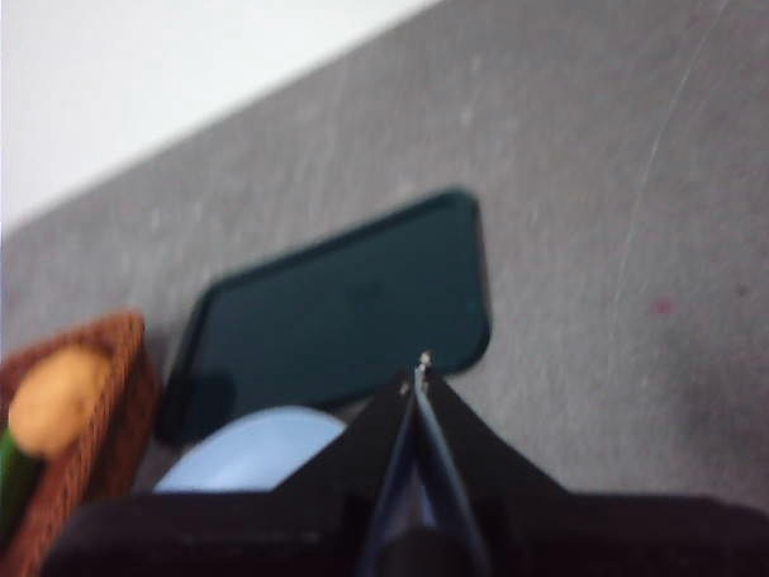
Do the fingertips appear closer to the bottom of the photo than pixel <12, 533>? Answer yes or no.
no
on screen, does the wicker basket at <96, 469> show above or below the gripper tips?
below
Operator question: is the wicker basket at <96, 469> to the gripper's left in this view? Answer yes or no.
yes
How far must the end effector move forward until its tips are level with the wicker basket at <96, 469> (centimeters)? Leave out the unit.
19.7
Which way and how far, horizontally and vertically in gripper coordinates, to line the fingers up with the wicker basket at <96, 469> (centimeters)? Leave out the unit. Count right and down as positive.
[-20.8, 18.3]
